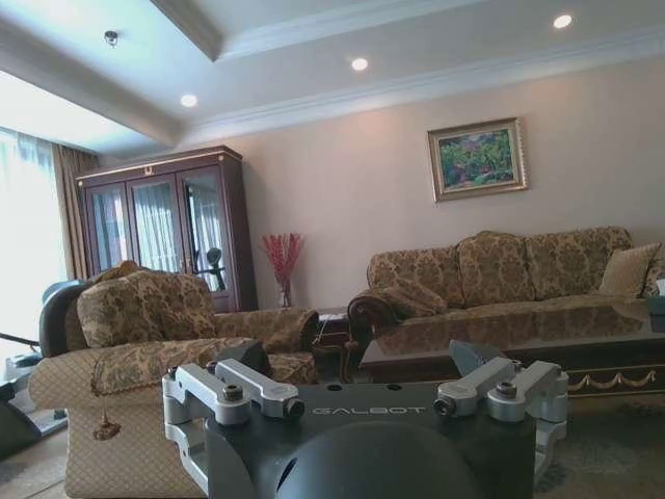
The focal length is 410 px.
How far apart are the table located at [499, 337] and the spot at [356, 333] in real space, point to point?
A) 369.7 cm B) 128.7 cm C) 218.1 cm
B) 128.7 cm
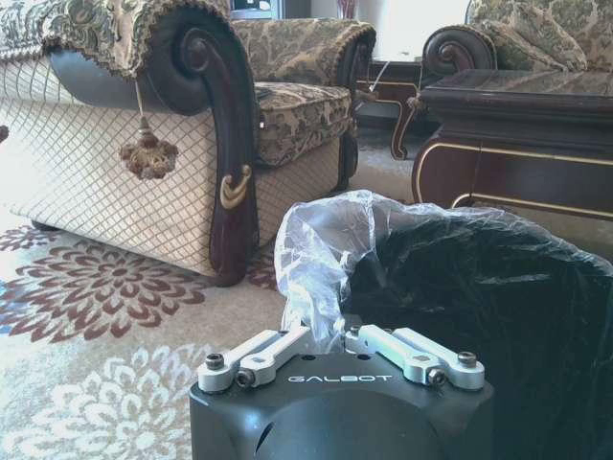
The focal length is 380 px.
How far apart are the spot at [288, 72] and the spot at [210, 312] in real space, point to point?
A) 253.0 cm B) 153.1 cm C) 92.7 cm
C) 92.7 cm
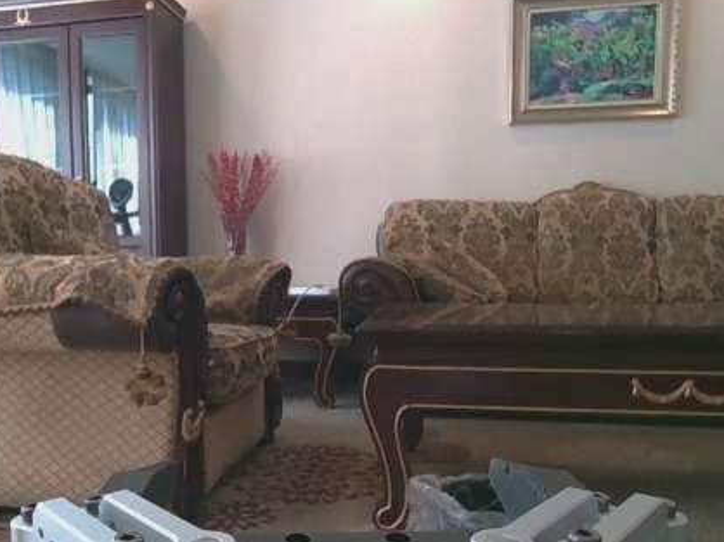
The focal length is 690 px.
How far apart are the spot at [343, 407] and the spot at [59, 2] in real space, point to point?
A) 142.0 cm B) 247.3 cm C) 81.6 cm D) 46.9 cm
B) 247.3 cm
